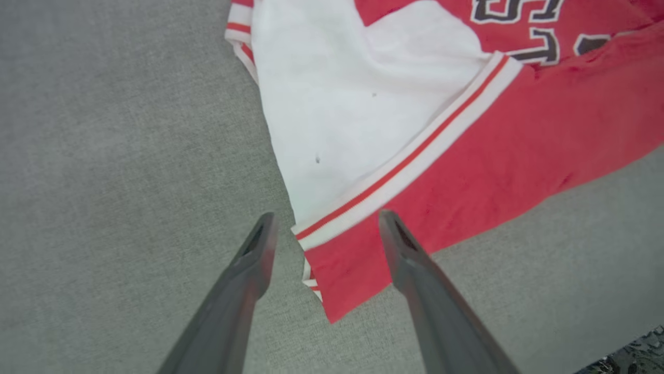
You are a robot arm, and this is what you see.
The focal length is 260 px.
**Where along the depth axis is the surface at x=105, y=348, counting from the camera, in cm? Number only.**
15.3

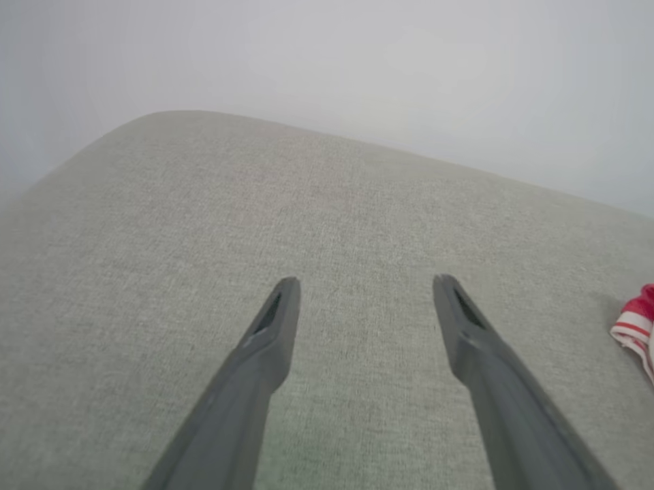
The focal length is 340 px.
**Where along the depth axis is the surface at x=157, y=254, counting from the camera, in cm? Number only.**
21.8

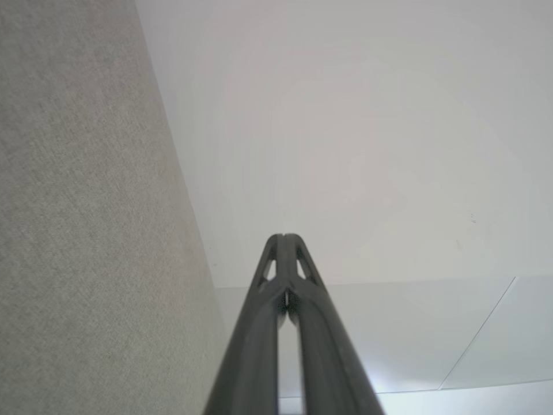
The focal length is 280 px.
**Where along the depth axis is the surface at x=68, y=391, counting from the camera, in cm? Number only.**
17.7

